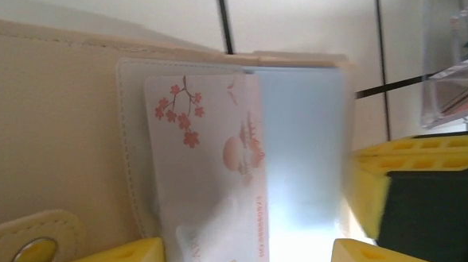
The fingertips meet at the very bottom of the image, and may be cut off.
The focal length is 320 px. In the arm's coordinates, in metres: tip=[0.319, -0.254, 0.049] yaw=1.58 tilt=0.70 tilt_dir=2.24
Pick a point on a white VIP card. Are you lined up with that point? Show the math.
White VIP card: at (206, 176)
Spot straight below the gripper: (216, 232)
Error right in the image ≈ -0.003 m
Error up in the image ≈ 0.020 m
Image right, in the arm's axes = (cos(yaw), sin(yaw)) = (cos(1.58), sin(1.58)) = (-0.009, 1.000)
Image up, in the arm's axes = (-sin(yaw), cos(yaw)) = (-1.000, -0.009)
Move = error right * image right + error up * image up = -0.003 * (-0.009, 1.000) + 0.020 * (-1.000, -0.009) = (-0.020, -0.003) m
Goal = tip + move = (0.319, -0.254) + (-0.020, -0.003) = (0.299, -0.257) m
Distance to move = sqrt((-0.020)^2 + (-0.003)^2) = 0.02022 m
Lined up (within 0.02 m)? 0.02022 >= 0.02, so no
